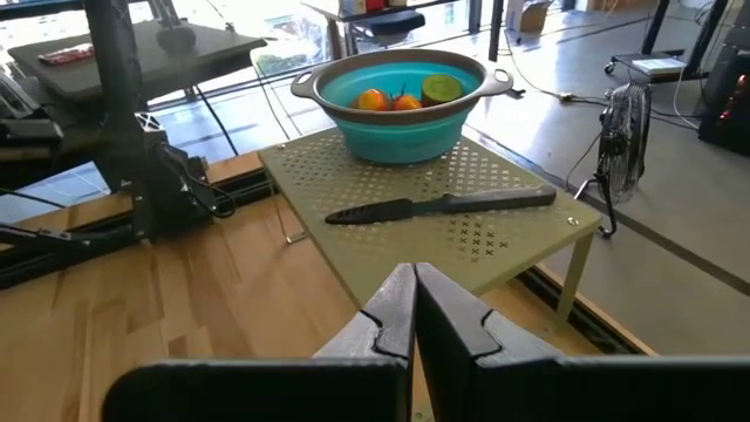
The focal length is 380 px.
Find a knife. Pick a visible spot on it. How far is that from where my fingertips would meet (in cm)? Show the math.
Where the fingertips would meet: pixel (419, 275), depth ≈ 10.9 cm
Knife: pixel (394, 210), depth ≈ 36.0 cm
Ahead = object depth − fingertip depth = 36.0 − 10.9 = 25.1 cm
Right of the fingertips ≈ 0.1 cm
Down from the fingertips ≈ -1.9 cm
Distance = √(ahead² + right² + down²) = √(25.1² + 0.1² + (-1.9)²) = 25.2 cm
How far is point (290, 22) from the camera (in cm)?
338.5
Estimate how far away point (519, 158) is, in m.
2.275
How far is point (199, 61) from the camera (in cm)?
87.8
